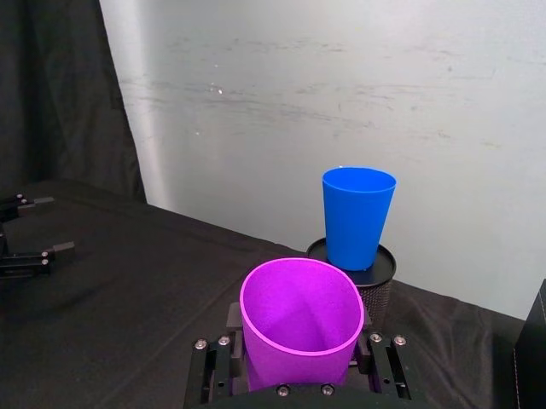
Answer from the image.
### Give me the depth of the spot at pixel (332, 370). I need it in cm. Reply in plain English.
The distance between the lens and the spot at pixel (332, 370) is 12.2 cm.

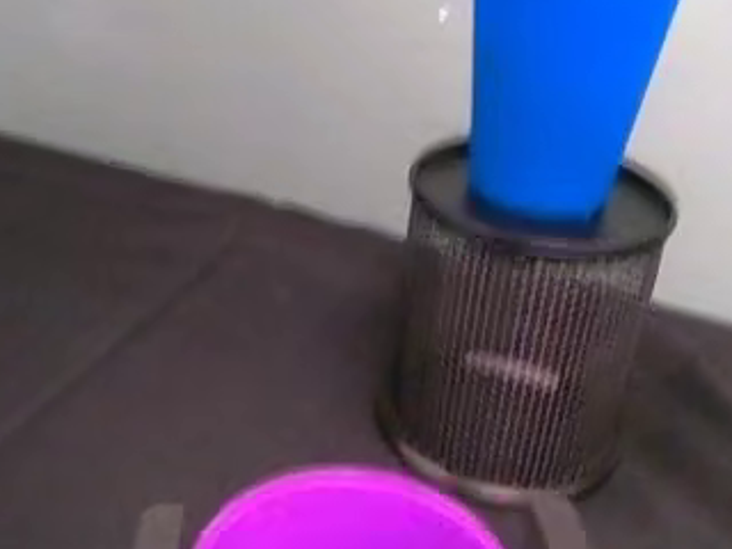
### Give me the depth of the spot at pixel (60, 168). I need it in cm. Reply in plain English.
The distance between the lens and the spot at pixel (60, 168) is 49.4 cm.

